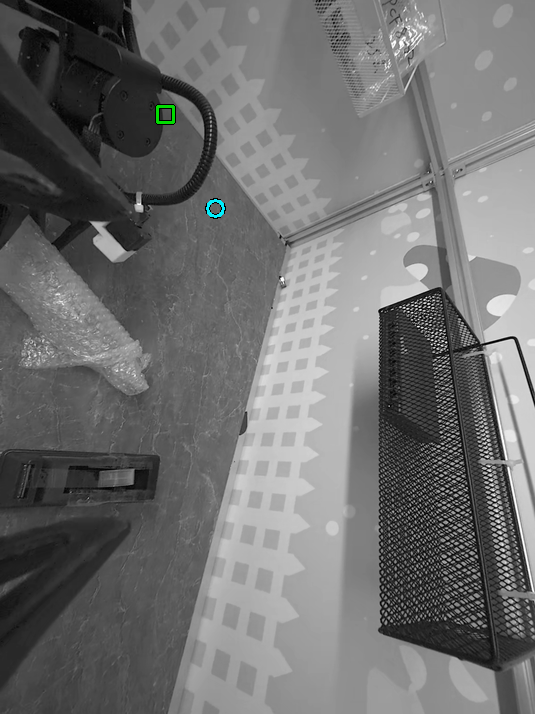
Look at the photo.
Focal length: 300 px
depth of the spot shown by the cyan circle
711 millimetres
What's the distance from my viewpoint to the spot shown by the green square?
643 millimetres
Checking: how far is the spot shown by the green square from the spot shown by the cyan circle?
192 millimetres
